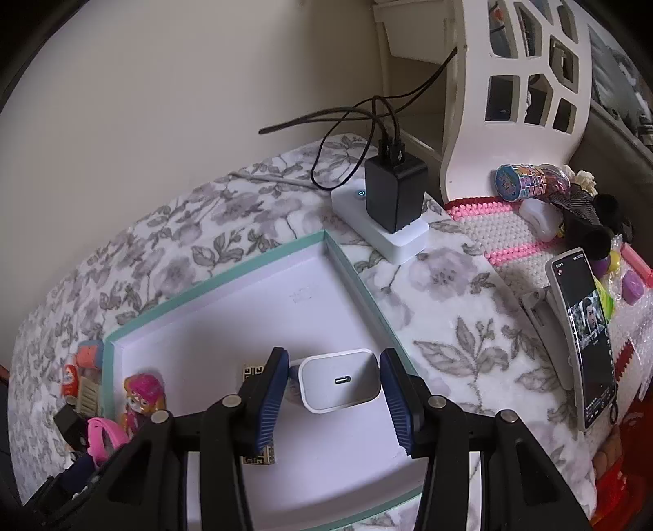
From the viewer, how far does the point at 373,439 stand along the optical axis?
0.520 feet

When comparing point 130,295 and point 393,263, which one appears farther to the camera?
point 130,295

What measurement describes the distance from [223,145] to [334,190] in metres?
0.268

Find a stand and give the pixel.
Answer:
(552, 335)

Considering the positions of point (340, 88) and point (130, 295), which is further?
point (340, 88)

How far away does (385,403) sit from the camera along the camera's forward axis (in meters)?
0.172

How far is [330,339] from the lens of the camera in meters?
0.207

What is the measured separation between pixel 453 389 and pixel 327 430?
0.102 m

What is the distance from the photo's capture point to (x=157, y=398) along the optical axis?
6.83 inches

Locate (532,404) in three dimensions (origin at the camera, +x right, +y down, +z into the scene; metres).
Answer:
(0.173, 0.100, 0.146)

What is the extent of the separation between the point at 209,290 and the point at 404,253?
0.196 m

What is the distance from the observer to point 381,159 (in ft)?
0.606

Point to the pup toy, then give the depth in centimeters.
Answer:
[140,393], 16.0 centimeters

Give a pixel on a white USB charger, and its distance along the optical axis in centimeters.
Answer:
[339,380], 11.3 centimeters

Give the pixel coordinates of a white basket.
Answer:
(521, 82)

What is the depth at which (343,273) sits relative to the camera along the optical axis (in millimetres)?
235

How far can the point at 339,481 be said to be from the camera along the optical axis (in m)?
0.143

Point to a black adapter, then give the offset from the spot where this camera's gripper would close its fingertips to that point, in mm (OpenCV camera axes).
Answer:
(393, 196), offset (50, -111, 61)

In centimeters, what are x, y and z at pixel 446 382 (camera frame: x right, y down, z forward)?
(9.1, 7.5, 17.4)

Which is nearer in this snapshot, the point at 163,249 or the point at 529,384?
the point at 529,384

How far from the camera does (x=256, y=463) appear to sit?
0.143 metres

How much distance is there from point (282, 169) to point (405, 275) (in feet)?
0.901

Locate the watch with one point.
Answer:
(105, 438)
